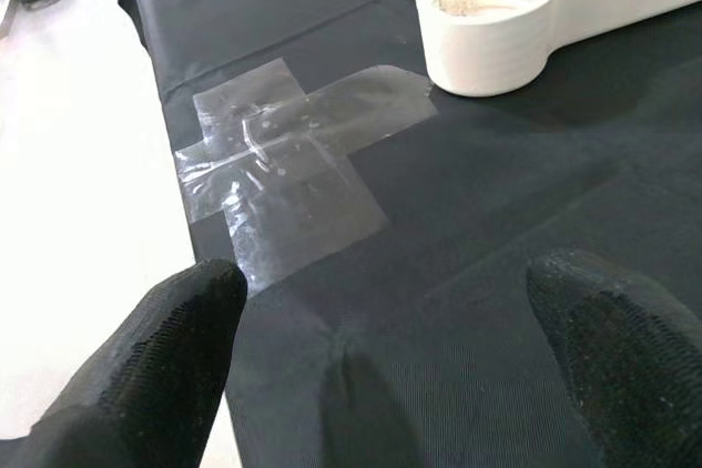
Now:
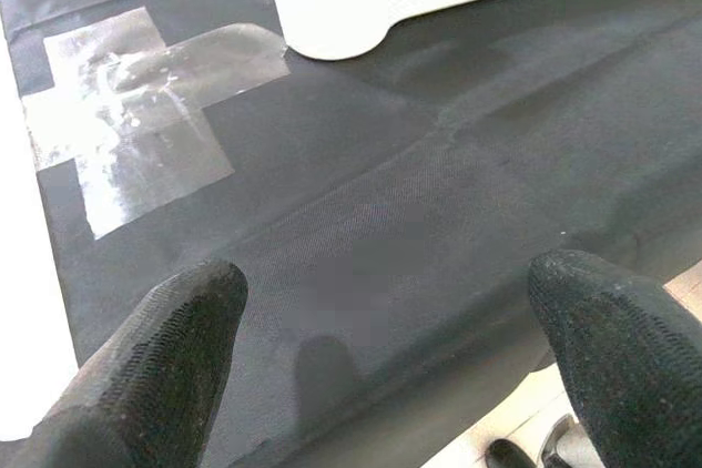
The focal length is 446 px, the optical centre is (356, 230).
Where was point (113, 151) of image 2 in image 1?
[261, 202]
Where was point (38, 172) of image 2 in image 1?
[190, 225]
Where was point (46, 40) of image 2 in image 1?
[194, 96]
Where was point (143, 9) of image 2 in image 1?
[280, 60]
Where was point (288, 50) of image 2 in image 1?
[434, 89]
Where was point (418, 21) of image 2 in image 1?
[582, 46]
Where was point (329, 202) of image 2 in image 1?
[505, 258]
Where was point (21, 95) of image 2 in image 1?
[174, 150]
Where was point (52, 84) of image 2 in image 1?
[201, 138]
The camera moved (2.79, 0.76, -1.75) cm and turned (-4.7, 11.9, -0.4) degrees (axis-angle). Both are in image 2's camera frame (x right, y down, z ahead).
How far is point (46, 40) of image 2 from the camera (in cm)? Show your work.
Match in image 1: (194, 96)
Lens distortion: too large to triangulate
Depth ~ 24.1 cm
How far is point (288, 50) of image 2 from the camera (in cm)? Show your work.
Match in image 1: (434, 89)
Lens distortion: small
With the camera's turn undone = (434, 89) rotated by (4.7, -11.9, 0.4) degrees = (343, 50)
Shift in x = 343 - 288 = 55 px
Pixels from centre = 343 - 356 = -13 px
Depth = (focal length * move right - pixels from centre * move ahead) / shift = (446 * 2.79 - (-13) * (-1.75)) / 55 = (1244.34 - 22.75) / 55 = 1221.59 / 55 = 22.2 cm
